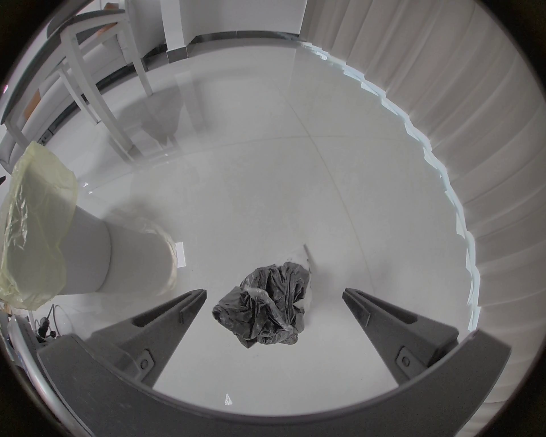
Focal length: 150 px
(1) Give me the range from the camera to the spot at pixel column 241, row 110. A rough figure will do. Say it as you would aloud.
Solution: thirty-eight centimetres
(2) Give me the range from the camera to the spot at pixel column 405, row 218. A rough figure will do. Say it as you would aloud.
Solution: thirty-three centimetres
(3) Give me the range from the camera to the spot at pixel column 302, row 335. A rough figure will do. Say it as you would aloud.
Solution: twenty-two centimetres
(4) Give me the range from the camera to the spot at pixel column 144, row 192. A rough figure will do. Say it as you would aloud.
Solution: twenty-seven centimetres
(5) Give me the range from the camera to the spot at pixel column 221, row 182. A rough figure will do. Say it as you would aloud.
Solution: twenty-nine centimetres
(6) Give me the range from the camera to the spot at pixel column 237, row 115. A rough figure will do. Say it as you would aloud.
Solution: thirty-seven centimetres
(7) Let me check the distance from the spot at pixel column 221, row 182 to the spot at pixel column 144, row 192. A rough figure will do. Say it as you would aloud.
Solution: nineteen centimetres
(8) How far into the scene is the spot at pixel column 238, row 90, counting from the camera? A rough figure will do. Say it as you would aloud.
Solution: forty-three centimetres
